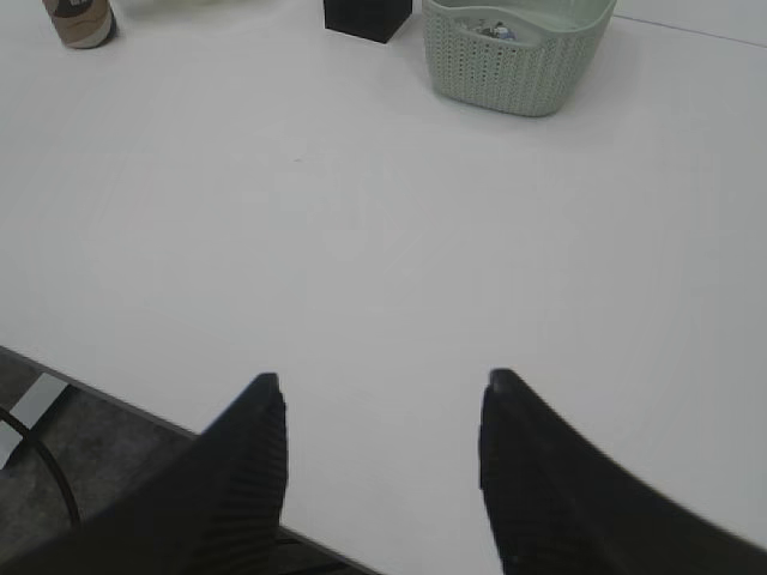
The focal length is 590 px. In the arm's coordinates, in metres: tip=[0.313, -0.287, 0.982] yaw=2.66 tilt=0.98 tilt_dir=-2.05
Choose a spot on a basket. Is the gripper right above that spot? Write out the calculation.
Basket: pixel (525, 74)
Spot straight below the gripper: (375, 537)
Gap right in the picture ≈ 0.124 m
Gap up in the picture ≈ 0.343 m
Picture right, in the arm's axes = (cos(yaw), sin(yaw)) = (cos(2.66), sin(2.66)) = (-0.886, 0.463)
Picture up, in the arm's axes = (-sin(yaw), cos(yaw)) = (-0.463, -0.886)
Move = gap right × picture right + gap up × picture up = 0.124 × (-0.886, 0.463) + 0.343 × (-0.463, -0.886) = (-0.269, -0.246) m
Goal = tip + move = (0.313, -0.287) + (-0.269, -0.246) = (0.044, -0.533) m
Distance to move = √((-0.269)² + (-0.246)²) = 0.365 m
Lined up (within 0.02 m)? 0.365 ≥ 0.02, so no
